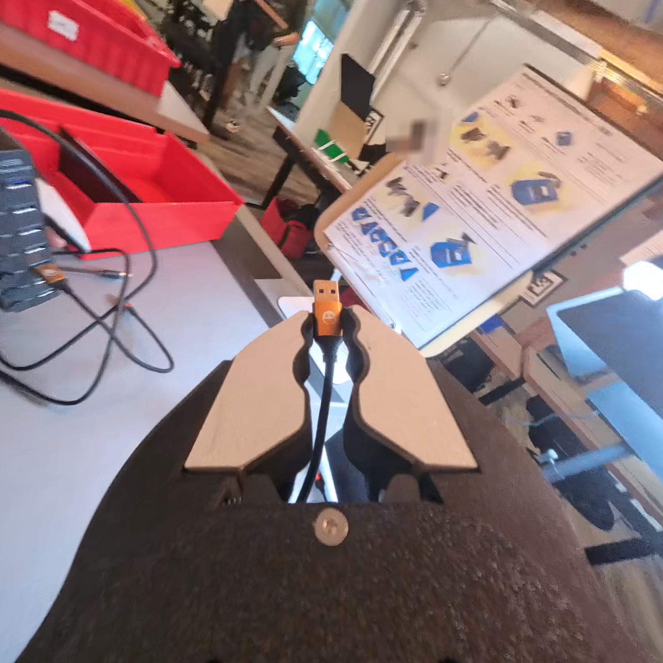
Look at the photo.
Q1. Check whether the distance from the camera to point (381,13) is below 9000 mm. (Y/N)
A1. Y.

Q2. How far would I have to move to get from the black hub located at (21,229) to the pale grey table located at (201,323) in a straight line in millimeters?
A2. Straight line: 235 mm.

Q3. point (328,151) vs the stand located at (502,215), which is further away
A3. It's point (328,151).

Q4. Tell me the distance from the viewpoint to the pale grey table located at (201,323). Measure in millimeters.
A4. The pale grey table located at (201,323) sits about 436 mm away.

